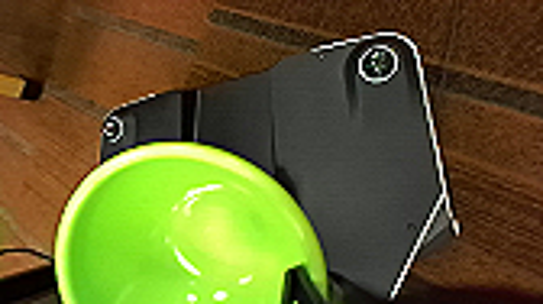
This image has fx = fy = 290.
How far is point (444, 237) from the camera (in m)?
0.383
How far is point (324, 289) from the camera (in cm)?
12.2
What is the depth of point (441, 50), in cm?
63.6
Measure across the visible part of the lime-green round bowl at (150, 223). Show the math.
Real span ≈ 11.7 cm
Endpoints: (63, 223), (305, 223)
Span in pixels = 305 - 63 = 242 px
